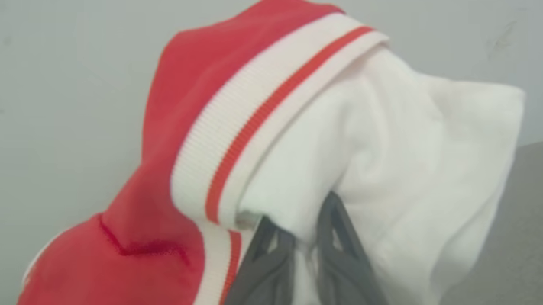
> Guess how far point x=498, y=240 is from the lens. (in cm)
40.9 centimetres
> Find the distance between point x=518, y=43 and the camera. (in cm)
68.3 centimetres
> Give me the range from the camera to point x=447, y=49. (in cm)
62.2 centimetres
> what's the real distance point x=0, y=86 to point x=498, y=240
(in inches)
22.6 inches
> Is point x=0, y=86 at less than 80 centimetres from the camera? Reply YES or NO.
YES
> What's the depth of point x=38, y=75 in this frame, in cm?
42.4 centimetres
